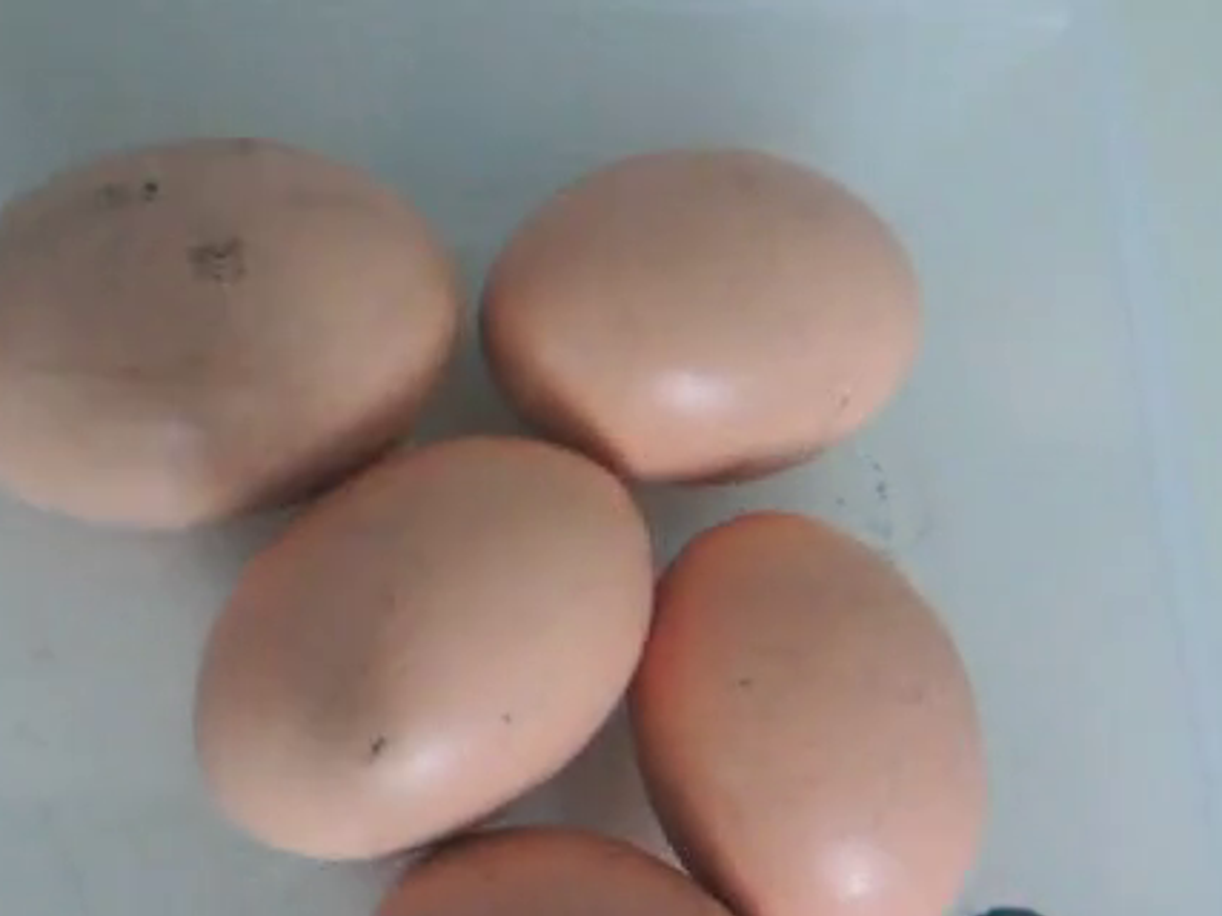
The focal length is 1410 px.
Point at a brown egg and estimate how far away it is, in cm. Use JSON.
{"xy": [699, 316], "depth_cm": 16.3}
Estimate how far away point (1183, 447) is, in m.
0.242
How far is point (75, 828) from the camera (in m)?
0.175
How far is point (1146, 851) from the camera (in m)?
0.230
